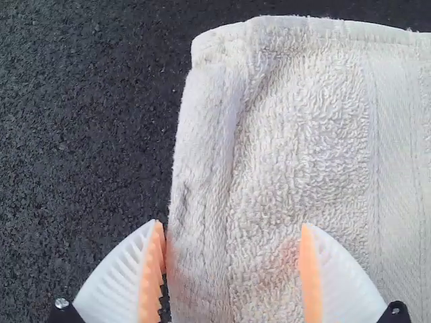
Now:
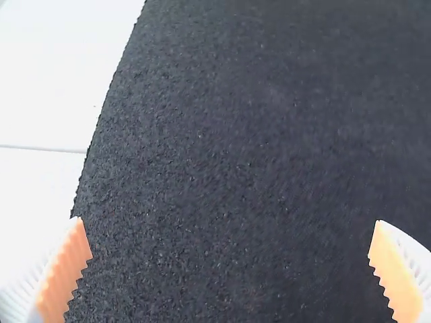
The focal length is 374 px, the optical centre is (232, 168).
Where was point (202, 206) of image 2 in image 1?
out of view
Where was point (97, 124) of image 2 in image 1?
out of view
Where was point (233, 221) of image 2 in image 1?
out of view
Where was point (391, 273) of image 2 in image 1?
on the gripper
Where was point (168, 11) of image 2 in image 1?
out of view
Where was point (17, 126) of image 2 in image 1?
out of view
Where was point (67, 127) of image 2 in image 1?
out of view
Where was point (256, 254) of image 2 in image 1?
out of view
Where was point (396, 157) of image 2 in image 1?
out of view
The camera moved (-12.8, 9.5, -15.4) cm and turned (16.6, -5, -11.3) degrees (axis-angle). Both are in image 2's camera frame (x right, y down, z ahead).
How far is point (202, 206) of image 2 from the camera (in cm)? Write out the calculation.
In image 1: out of view, so can't triangulate
Depth ≈ 22.1 cm
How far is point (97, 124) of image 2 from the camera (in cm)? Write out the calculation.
In image 1: out of view, so can't triangulate
Depth ≈ 25.3 cm
